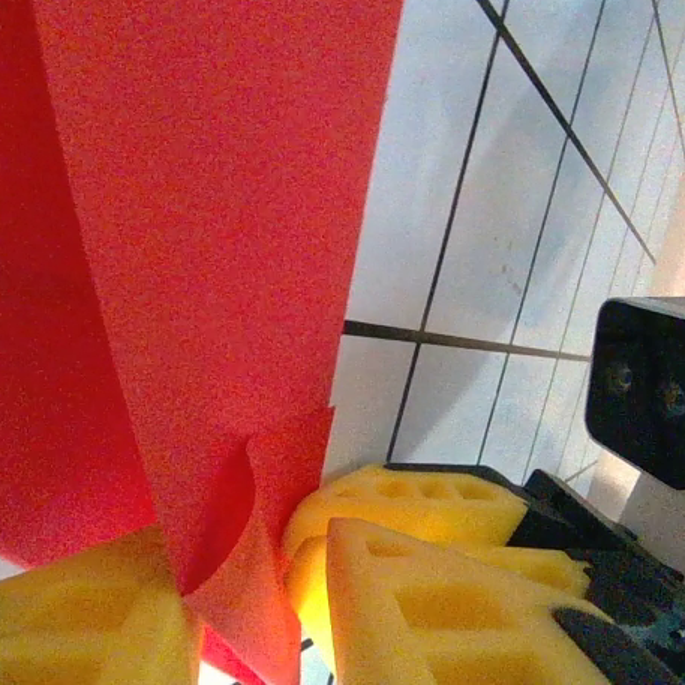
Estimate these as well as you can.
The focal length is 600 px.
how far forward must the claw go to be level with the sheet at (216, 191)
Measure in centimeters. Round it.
4 centimeters
